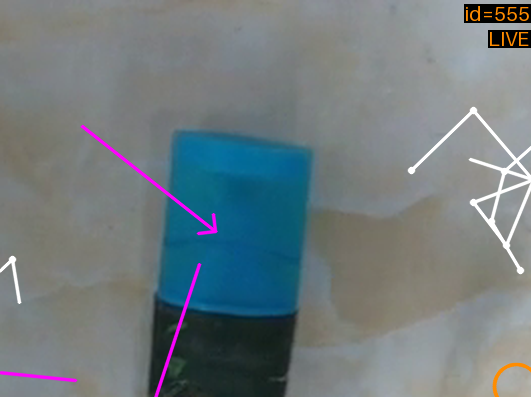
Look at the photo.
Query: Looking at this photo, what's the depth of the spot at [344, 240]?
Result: ~18.3 cm
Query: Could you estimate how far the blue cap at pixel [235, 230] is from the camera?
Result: ~16.7 cm
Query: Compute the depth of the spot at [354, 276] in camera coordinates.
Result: ~18.4 cm
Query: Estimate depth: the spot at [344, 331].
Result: ~18.5 cm
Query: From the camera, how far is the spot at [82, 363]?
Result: ~18.7 cm
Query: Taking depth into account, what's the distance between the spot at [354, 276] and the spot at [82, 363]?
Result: ~5.8 cm
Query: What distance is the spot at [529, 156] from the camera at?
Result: ~18.0 cm
